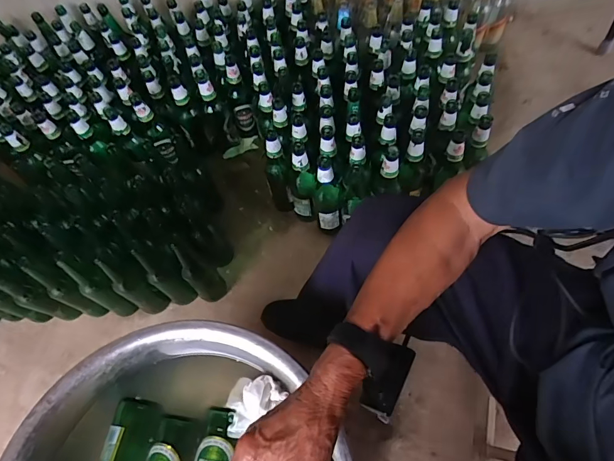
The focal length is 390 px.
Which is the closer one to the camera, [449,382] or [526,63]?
[449,382]

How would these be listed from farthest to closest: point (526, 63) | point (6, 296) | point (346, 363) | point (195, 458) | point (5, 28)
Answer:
point (526, 63) > point (5, 28) > point (6, 296) > point (195, 458) > point (346, 363)

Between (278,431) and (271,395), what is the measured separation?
0.797 ft

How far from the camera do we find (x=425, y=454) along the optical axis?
29.37 inches

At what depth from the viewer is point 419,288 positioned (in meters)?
0.369

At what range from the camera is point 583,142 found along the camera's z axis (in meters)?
0.270

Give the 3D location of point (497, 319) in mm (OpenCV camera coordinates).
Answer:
(218, 102, 446)

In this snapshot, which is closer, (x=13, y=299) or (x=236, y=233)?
(x=13, y=299)

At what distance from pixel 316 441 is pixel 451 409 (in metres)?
0.569

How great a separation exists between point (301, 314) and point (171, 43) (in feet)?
2.761

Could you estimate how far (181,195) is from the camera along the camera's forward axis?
0.886 meters

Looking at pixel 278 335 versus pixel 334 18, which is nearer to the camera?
pixel 278 335

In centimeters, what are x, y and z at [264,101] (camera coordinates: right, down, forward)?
(-10.6, -32.1, 96.9)

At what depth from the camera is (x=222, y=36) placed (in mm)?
1088

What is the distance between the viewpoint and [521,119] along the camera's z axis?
4.014 ft

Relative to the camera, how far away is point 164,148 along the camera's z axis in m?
1.044

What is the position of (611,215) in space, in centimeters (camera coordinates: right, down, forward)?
(21.6, -1.0, 27.6)

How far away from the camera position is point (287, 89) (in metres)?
1.019

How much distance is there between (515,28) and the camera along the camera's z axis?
1.288 m

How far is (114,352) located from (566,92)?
4.907 feet

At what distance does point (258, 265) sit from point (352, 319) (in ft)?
2.035

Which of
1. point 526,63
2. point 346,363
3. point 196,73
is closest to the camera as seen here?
point 346,363

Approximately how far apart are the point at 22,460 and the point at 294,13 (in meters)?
1.162
